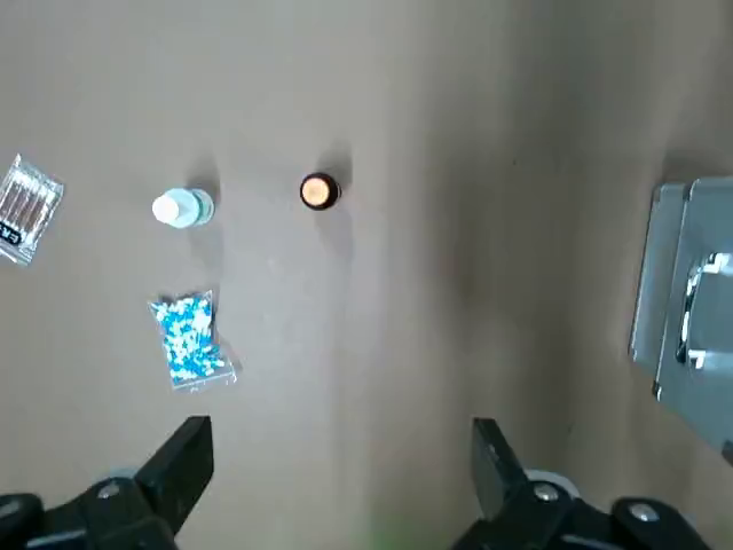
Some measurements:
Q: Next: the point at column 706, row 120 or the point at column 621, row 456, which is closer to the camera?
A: The point at column 706, row 120.
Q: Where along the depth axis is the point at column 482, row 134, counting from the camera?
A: Around 578 mm.
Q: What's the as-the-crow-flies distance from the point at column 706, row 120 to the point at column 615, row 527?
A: Around 676 mm.
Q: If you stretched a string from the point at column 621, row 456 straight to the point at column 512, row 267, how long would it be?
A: Around 343 mm.
